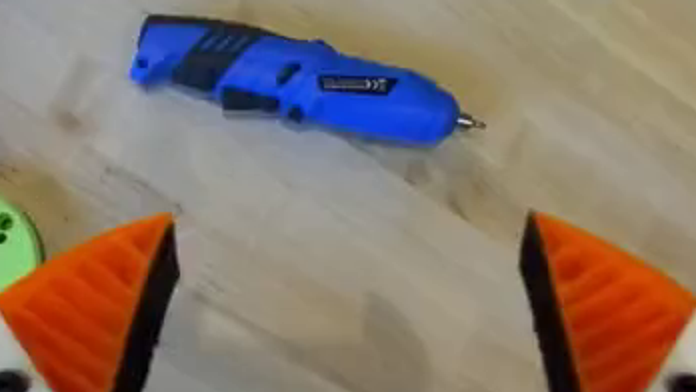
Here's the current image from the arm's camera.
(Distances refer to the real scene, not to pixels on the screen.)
From point 105,27 to point 385,389 it is 28.5 centimeters.
From where the picture was taken, point 385,389 is about 46.1 centimeters away.
Of point 675,5 and point 191,287, the one farther from the camera is point 675,5.
The image puts point 267,309 at a depth of 44.7 centimeters.
Measured from the camera, point 105,27 is 44.8 centimeters away.
Along the camera's viewing axis, point 449,365 is 47.7 centimeters out.
The camera sees point 511,193 at a depth of 51.4 centimeters.
Measured point to point, point 511,193 and point 191,287 are 22.9 centimeters apart.
